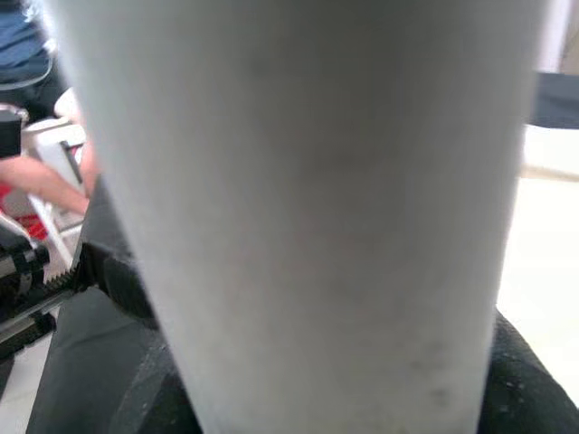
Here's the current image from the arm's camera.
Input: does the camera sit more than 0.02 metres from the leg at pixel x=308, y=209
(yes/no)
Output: yes
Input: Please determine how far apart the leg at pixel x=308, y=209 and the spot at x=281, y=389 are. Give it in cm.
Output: I'd say 3.0 centimetres.
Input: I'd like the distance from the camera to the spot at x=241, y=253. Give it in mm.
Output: Around 47 millimetres.
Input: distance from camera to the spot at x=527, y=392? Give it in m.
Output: That's 0.060 metres.
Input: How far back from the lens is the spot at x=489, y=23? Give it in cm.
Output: I'd say 3.7 centimetres.
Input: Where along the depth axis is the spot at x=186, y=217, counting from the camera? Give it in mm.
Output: I'd estimate 47 millimetres.
